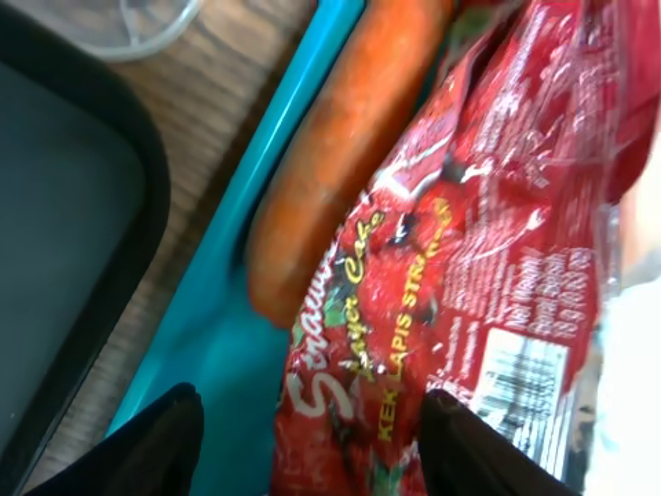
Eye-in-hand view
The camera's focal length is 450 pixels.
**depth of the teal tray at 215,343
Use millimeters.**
About 127 mm.

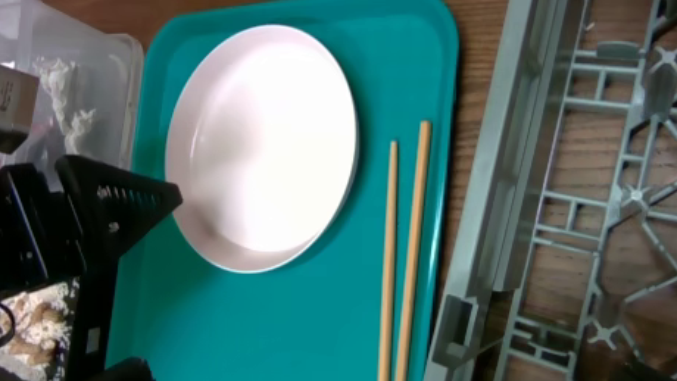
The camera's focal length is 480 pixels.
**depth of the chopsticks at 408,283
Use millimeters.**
About 298 mm.

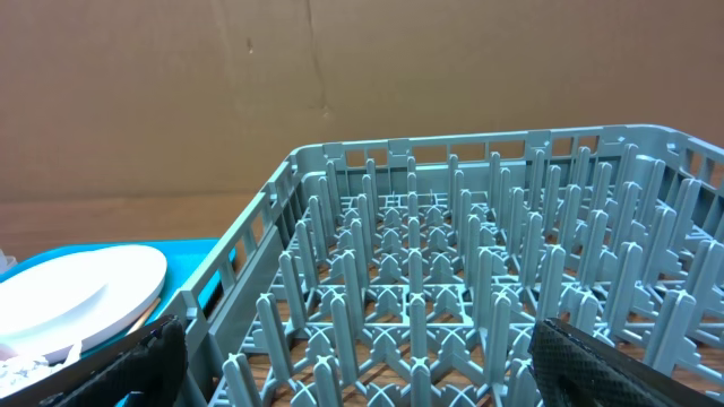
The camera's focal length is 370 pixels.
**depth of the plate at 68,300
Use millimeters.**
About 344 mm.

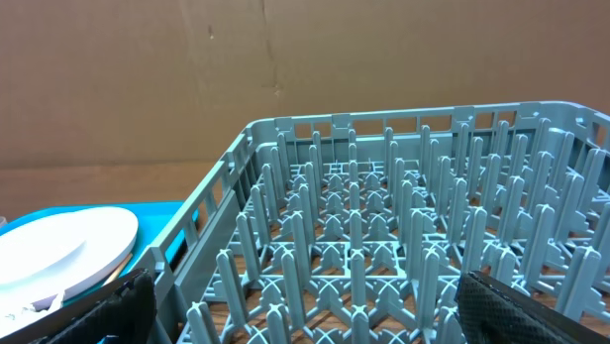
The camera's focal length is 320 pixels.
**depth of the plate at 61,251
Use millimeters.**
About 349 mm.

